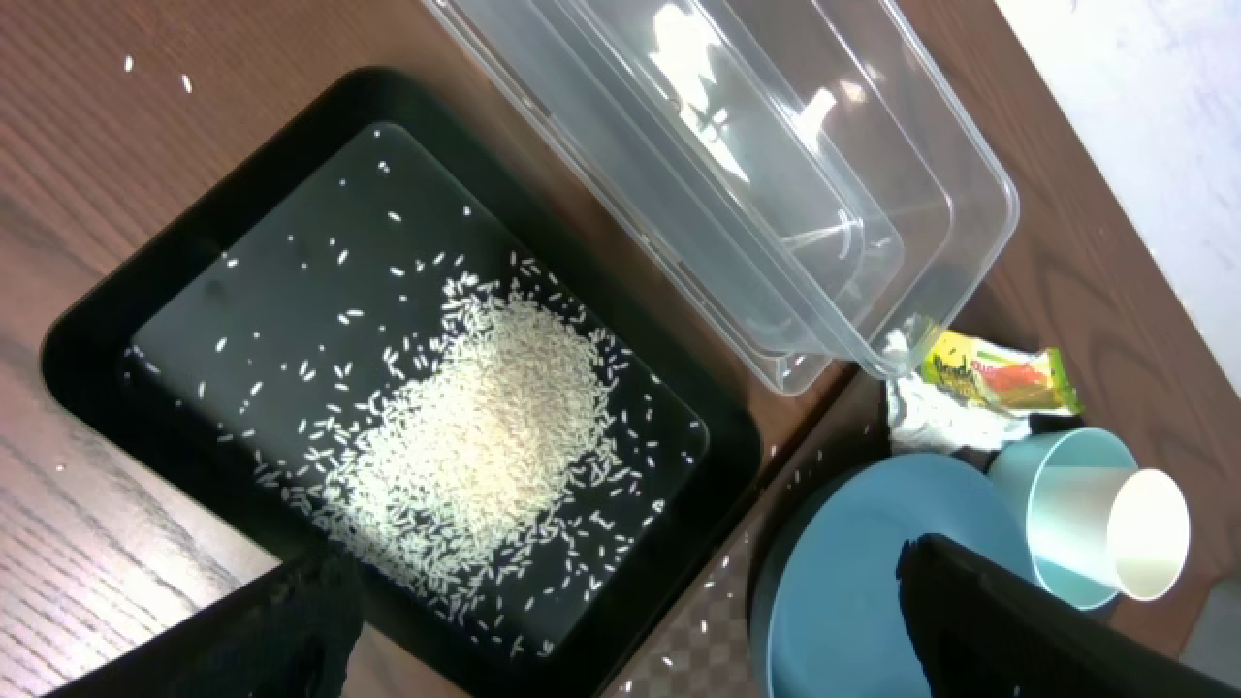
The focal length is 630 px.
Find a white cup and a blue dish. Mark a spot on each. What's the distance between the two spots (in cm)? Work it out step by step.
White cup: at (1110, 512), depth ≈ 36.2 cm
Blue dish: at (828, 638), depth ≈ 39.0 cm
Offset in the image plane ≈ 17.7 cm
Depth offset = 39.0 - 36.2 = 2.8 cm
Straight-line distance = sqrt(offset in the image plane^2 + depth offset^2) = sqrt(17.7^2 + 2.8^2) = 17.9 cm
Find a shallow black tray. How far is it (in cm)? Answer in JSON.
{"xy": [101, 384], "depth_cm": 25.8}
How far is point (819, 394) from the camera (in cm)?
39.4
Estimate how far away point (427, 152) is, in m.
0.307
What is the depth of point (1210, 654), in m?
0.515
